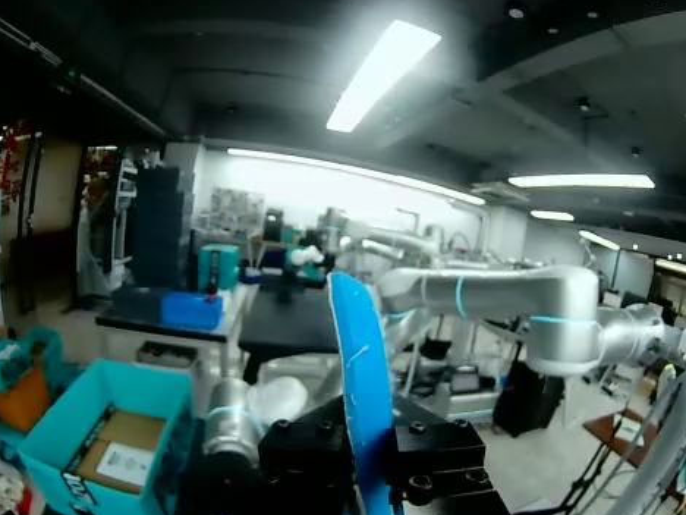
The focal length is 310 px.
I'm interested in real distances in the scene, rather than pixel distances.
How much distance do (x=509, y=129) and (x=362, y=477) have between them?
194.28 inches

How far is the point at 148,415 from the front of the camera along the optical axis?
628 millimetres

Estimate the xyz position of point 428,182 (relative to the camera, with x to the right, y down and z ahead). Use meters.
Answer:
(1.756, -1.589, 6.179)

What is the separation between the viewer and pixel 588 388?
2.565 m

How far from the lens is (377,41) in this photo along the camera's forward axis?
1519 millimetres

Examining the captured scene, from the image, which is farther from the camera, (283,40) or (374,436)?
(283,40)

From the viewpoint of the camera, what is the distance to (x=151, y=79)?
2.958m

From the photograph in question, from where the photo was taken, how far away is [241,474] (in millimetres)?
341

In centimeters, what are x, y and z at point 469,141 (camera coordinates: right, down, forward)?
(217.3, -210.2, 488.6)

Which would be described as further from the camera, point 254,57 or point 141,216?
point 254,57

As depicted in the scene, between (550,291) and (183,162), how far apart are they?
6156 mm

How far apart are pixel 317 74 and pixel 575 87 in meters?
3.156

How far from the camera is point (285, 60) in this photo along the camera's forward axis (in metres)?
3.315

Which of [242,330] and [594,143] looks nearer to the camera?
[242,330]

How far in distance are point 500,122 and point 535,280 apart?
4304 millimetres

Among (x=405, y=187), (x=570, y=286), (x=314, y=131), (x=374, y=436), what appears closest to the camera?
(x=374, y=436)

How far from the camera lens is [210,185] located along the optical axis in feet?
19.083

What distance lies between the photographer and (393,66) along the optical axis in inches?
70.75

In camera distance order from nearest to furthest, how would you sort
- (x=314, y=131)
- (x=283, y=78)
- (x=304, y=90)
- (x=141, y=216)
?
(x=141, y=216)
(x=283, y=78)
(x=304, y=90)
(x=314, y=131)

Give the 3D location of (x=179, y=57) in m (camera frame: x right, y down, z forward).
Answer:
(-2.189, -2.634, 3.004)

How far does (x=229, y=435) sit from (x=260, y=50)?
3934 millimetres

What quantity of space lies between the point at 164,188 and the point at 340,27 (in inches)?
78.37

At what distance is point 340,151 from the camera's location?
5.824 metres
